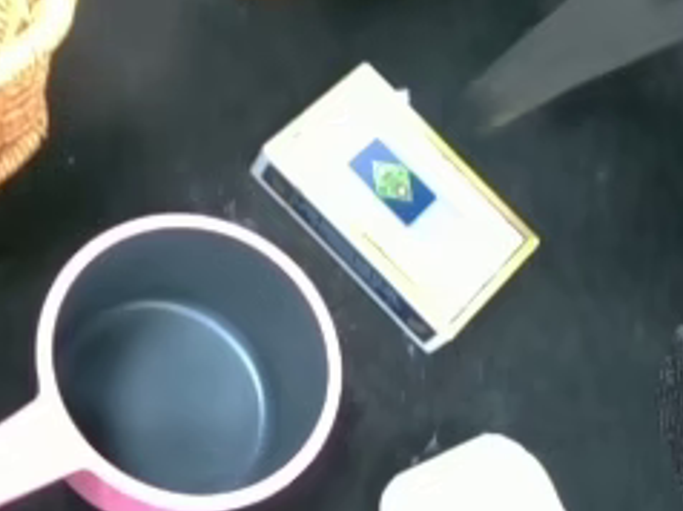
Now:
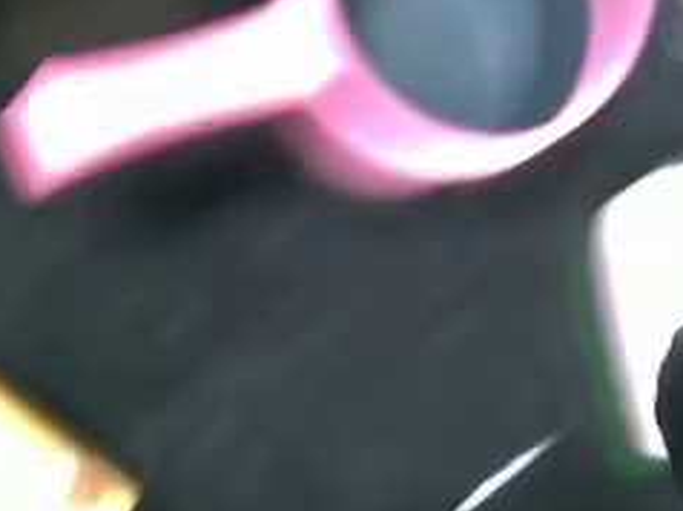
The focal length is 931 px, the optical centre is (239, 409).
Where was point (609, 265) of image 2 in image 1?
out of view
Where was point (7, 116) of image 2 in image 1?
out of view
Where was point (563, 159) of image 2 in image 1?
[325, 472]
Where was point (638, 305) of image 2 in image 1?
out of view
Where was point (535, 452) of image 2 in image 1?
out of view
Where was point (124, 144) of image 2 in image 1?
out of view
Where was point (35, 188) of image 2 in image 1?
out of view
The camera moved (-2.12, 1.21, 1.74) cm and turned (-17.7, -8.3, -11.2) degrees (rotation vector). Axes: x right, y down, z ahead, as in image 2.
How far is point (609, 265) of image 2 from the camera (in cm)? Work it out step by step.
Same point in image 1: out of view, so can't triangulate
Estimated depth ~ 29.1 cm
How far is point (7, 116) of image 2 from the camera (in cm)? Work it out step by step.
Same point in image 1: out of view, so can't triangulate
Estimated depth ~ 26.2 cm
